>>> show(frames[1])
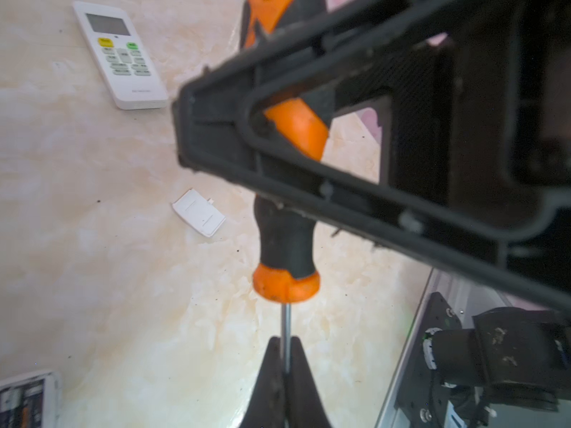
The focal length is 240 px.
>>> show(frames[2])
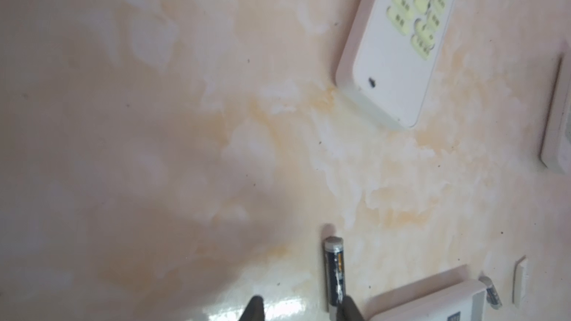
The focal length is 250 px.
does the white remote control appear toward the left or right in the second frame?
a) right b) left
a
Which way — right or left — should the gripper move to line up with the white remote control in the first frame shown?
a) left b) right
a
